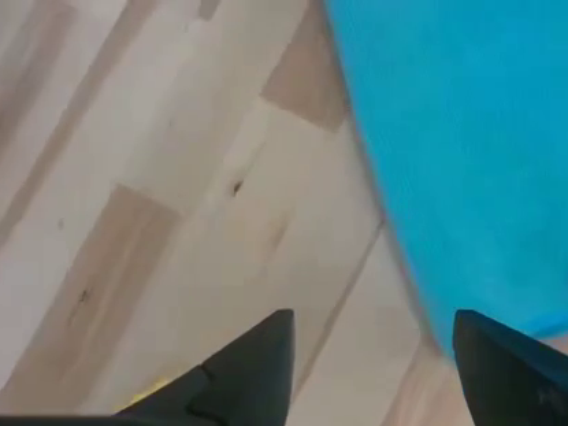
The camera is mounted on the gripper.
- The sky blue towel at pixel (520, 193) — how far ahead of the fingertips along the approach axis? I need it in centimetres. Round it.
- It's 13 centimetres.
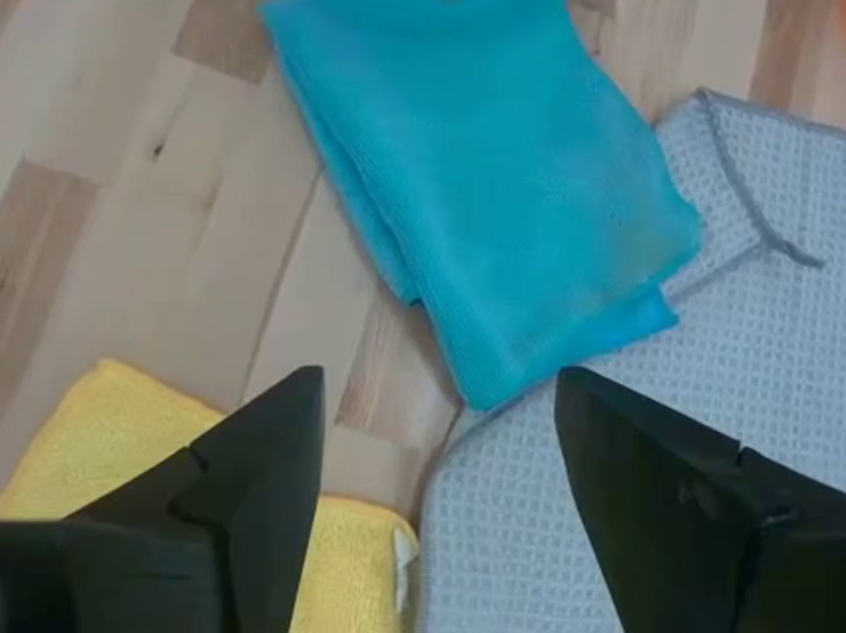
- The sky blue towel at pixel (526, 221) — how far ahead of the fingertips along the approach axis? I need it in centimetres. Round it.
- It's 22 centimetres.
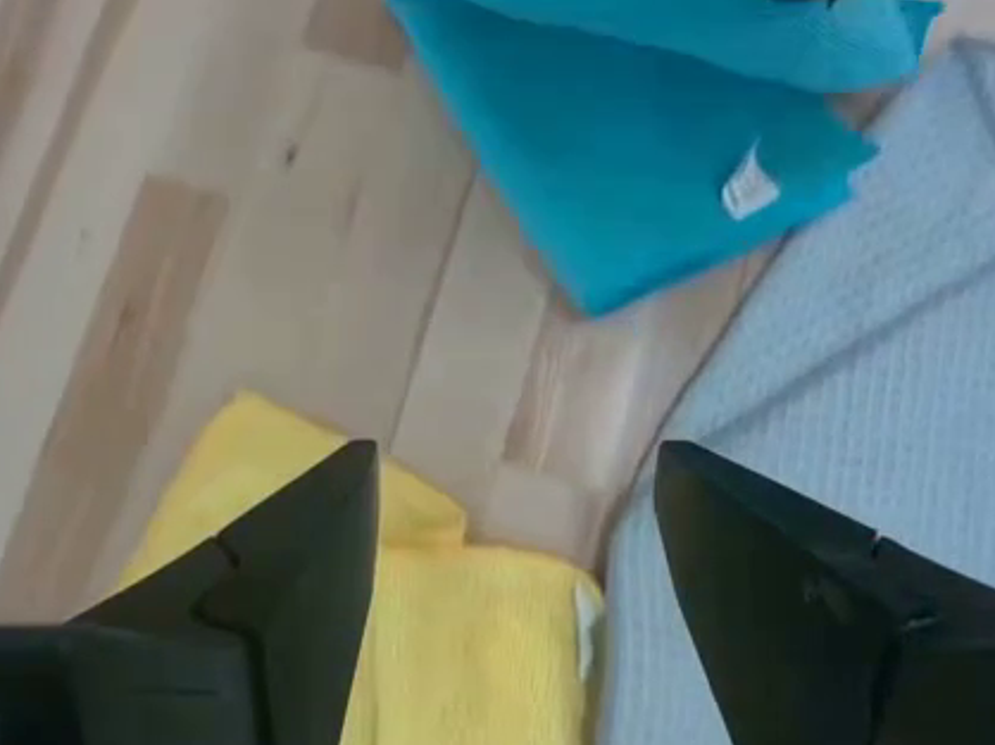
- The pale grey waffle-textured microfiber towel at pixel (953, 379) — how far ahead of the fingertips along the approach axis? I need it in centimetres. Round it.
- It's 20 centimetres.
